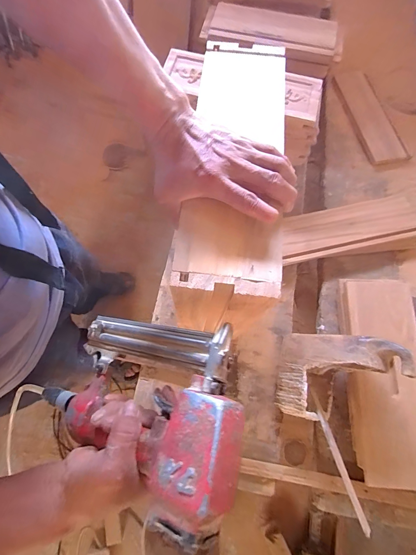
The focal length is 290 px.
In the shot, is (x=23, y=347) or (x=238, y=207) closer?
(x=238, y=207)

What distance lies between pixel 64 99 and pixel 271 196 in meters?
2.026

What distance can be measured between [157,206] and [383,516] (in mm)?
1344

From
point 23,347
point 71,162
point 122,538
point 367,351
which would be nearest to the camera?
point 23,347

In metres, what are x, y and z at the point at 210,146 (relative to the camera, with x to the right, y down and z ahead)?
(0.002, -0.135, 0.298)

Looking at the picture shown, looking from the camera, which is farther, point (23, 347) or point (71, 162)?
point (71, 162)

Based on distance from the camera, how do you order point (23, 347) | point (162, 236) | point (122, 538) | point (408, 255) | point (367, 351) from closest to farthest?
point (23, 347)
point (367, 351)
point (408, 255)
point (122, 538)
point (162, 236)

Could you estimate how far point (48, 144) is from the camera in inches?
65.81

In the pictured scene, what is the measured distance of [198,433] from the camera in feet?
0.809

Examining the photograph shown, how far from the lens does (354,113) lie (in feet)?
2.853

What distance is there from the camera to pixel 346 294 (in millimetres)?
644

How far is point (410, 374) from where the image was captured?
48.6 centimetres

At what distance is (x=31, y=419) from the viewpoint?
1150 millimetres

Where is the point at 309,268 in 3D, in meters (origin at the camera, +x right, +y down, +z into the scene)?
(0.483, -0.047, 1.443)

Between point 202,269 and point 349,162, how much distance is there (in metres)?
0.740

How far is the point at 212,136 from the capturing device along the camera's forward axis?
30.2 centimetres

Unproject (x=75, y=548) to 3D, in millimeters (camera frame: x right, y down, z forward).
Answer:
(-462, 935, 1033)

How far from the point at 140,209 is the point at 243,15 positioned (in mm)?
913

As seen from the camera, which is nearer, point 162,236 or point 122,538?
point 122,538

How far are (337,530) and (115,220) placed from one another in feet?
5.053

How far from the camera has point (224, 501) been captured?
0.238m

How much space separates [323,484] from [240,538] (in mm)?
763

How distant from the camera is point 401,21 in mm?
1107
